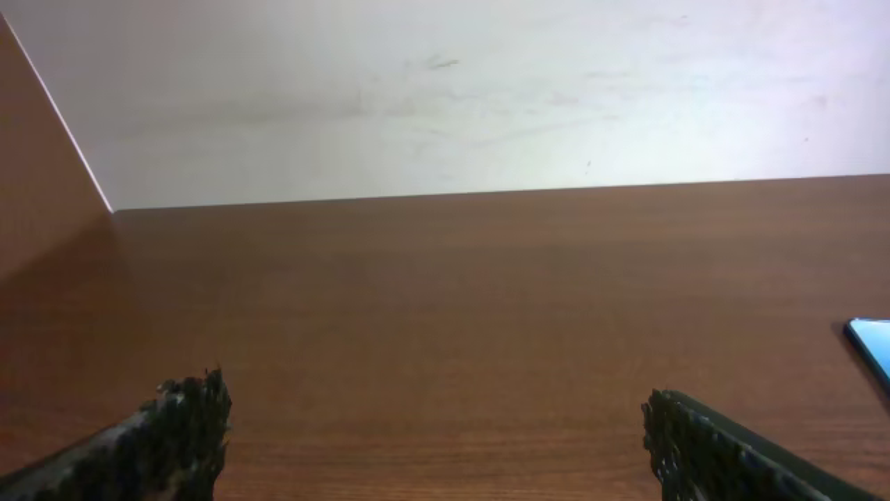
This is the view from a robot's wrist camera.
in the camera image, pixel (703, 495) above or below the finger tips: Below.
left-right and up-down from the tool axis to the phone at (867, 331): 309 millimetres right / 125 millimetres down.
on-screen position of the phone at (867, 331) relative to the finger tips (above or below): Above.
